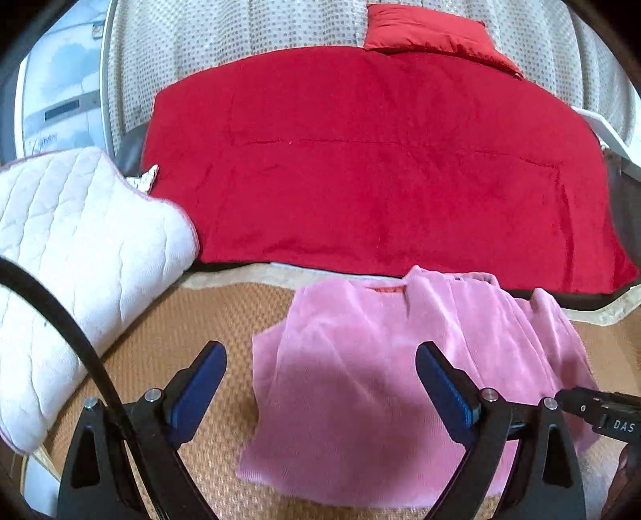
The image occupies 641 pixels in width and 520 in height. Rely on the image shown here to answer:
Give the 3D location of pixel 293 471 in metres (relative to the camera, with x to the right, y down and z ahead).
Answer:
(-0.021, 0.157, 0.149)

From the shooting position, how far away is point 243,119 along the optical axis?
49.1 centimetres

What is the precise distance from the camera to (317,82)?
455 mm

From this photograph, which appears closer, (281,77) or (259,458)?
(259,458)

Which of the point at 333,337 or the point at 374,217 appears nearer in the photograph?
the point at 333,337

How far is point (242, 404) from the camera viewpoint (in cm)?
20.9

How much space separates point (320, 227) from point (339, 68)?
0.42 m

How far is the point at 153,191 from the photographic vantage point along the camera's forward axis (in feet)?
1.81

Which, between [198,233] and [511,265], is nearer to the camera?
[511,265]

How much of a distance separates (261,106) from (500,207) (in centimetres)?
58.4

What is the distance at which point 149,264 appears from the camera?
31.9 centimetres

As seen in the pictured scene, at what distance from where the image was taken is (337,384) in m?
0.21

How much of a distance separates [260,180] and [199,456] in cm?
48.3

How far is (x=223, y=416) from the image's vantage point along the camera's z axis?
0.640 feet

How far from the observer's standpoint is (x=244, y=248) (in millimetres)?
471

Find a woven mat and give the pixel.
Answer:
(208, 320)

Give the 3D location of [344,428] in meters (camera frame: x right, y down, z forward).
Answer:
(0.021, 0.133, 0.182)

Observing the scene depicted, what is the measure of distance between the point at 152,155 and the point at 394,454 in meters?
0.87
